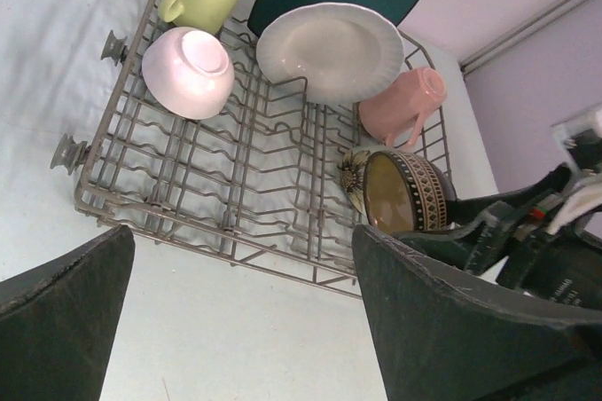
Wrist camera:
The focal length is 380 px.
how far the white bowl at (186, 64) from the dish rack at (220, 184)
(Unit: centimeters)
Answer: approx. 13.8 cm
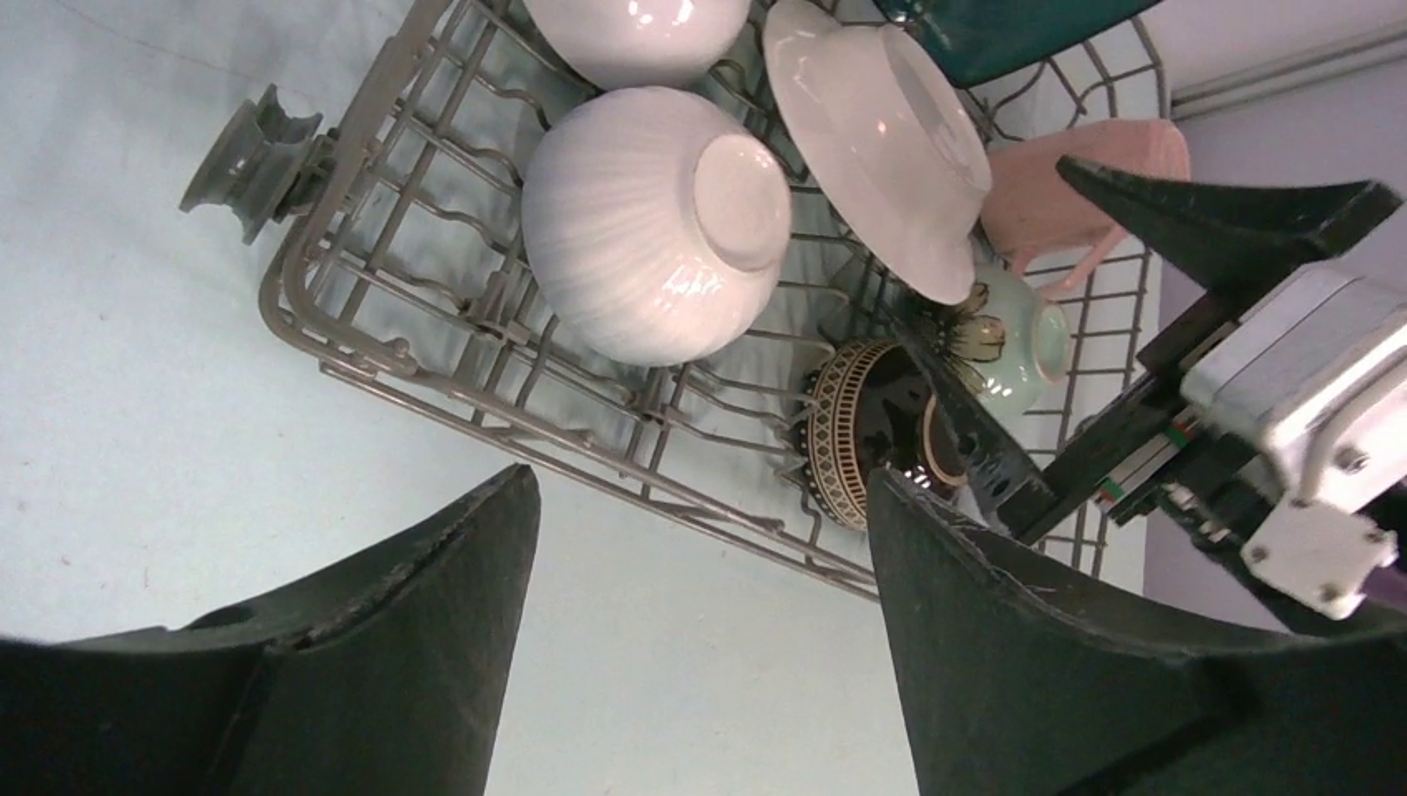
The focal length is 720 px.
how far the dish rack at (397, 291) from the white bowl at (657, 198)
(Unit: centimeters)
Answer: approx. 9.8 cm
